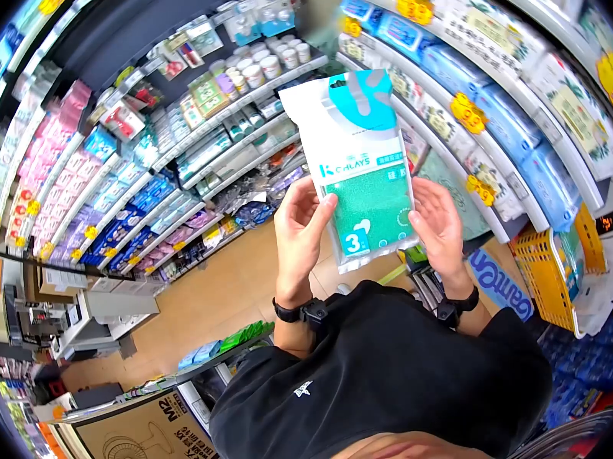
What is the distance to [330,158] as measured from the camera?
28.1cm

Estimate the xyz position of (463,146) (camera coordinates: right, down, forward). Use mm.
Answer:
(413, -218, 496)

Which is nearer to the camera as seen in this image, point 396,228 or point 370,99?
point 370,99

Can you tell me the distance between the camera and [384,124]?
0.873 ft

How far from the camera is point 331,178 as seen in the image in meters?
0.288

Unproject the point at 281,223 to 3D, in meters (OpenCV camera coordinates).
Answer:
(-0.033, -0.007, 0.308)

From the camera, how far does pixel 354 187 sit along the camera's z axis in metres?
0.298

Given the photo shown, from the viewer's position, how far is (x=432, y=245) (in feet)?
0.956

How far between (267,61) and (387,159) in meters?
0.786

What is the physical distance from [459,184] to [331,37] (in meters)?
0.909

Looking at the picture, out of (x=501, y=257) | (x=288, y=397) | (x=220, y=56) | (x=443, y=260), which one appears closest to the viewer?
(x=288, y=397)

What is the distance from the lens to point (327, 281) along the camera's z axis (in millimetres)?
1659

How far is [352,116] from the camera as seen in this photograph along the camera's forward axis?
10.25 inches

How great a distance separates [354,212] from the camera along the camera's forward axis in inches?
12.26

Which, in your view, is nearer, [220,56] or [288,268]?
[288,268]

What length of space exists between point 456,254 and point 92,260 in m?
1.774

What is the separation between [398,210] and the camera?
1.045ft

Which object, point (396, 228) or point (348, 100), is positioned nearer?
point (348, 100)

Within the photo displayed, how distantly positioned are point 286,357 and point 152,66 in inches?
34.22

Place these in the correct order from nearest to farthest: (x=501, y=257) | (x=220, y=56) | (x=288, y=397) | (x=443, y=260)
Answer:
(x=288, y=397) → (x=443, y=260) → (x=501, y=257) → (x=220, y=56)

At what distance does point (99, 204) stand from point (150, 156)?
1.191 ft

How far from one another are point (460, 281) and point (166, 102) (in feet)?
4.122

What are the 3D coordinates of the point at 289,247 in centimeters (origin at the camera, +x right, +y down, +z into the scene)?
(-2.2, 2.3, 30.5)
